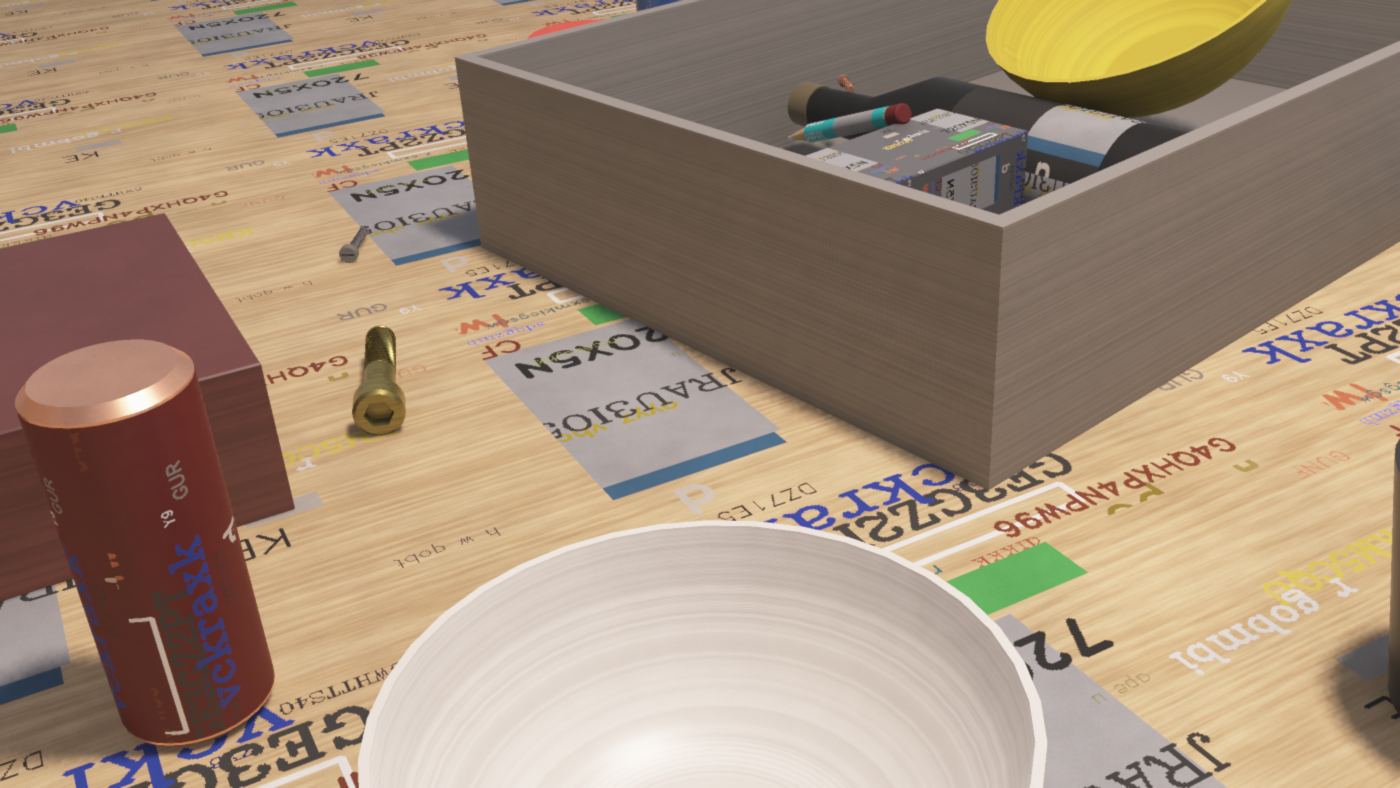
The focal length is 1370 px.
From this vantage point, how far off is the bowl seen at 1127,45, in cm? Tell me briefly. Approximately 88.4 cm.
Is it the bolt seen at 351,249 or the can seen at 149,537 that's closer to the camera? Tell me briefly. The can.
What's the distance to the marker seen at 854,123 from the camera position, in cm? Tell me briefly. Roughly 80.5 cm from the viewpoint.
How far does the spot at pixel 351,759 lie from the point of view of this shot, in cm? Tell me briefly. Depth: 46.0 cm.
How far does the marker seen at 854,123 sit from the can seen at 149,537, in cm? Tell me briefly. About 50.4 cm, straight-line.
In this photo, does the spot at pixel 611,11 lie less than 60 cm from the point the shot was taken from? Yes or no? no
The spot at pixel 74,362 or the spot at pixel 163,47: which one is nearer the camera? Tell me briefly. The spot at pixel 74,362, by the look of it.
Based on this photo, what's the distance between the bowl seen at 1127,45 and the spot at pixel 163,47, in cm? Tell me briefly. About 95.7 cm.
